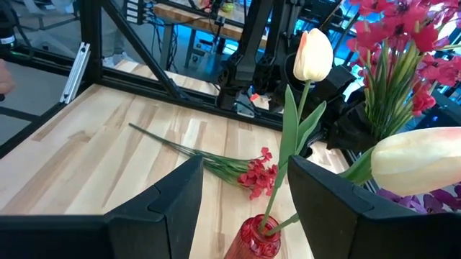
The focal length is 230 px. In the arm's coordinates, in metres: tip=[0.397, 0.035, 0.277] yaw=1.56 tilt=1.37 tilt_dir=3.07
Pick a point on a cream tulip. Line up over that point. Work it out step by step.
Cream tulip: pixel (416, 155)
Where the gripper would land: below the picture
Gap right in the picture: about 0.072 m
Gap up in the picture: about 0.002 m
Picture right, in the arm's axes = (cos(yaw), sin(yaw)) = (cos(1.56), sin(1.56)) = (0.011, 1.000)
Picture up, in the arm's axes = (-sin(yaw), cos(yaw)) = (-1.000, 0.011)
Move = gap right * picture right + gap up * picture up = 0.072 * (0.011, 1.000) + 0.002 * (-1.000, 0.011) = (-0.001, 0.072) m
Goal = tip + move = (0.397, 0.035) + (-0.001, 0.072) = (0.396, 0.107) m
Length of the move = sqrt((-0.001)^2 + 0.072^2) = 0.072 m
Lined up before moving (within 0.02 m)? 0.072 >= 0.02, so no
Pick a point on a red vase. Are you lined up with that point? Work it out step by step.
Red vase: pixel (253, 245)
Where the gripper would land: below the picture
Gap right in the picture: about 0.063 m
Gap up in the picture: about 0.068 m
Picture right, in the arm's axes = (cos(yaw), sin(yaw)) = (cos(1.56), sin(1.56)) = (0.011, 1.000)
Picture up, in the arm's axes = (-sin(yaw), cos(yaw)) = (-1.000, 0.011)
Move = gap right * picture right + gap up * picture up = 0.063 * (0.011, 1.000) + 0.068 * (-1.000, 0.011) = (-0.067, 0.064) m
Goal = tip + move = (0.397, 0.035) + (-0.067, 0.064) = (0.330, 0.099) m
Length of the move = sqrt((-0.067)^2 + 0.064^2) = 0.093 m
Lined up (within 0.02 m)? 0.093 >= 0.02, so no
